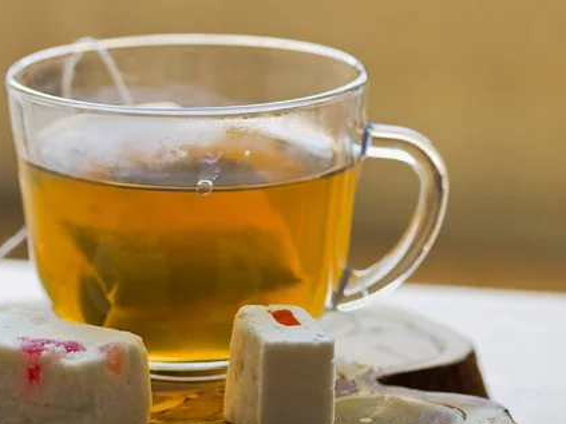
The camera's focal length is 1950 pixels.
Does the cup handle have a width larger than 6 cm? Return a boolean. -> False
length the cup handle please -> Maybe 4.8 cm.
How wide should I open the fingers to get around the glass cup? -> Approximately 10.8 cm.
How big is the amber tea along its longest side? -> My estimate is 8.0 cm.
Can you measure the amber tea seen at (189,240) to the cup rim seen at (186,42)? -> I get 8.4 cm.
